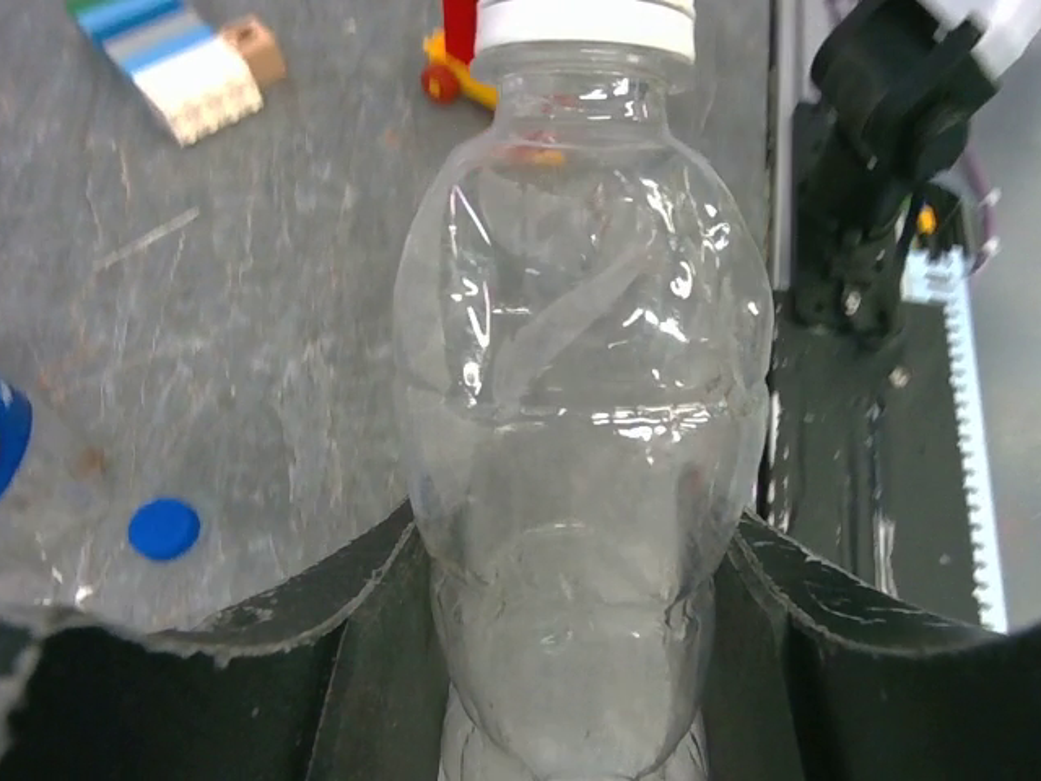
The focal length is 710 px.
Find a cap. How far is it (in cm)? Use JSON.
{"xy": [165, 524], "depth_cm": 34.7}
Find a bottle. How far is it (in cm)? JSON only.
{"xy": [581, 300], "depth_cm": 8.6}
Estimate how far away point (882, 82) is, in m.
0.356
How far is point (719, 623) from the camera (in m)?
0.100
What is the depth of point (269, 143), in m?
0.480
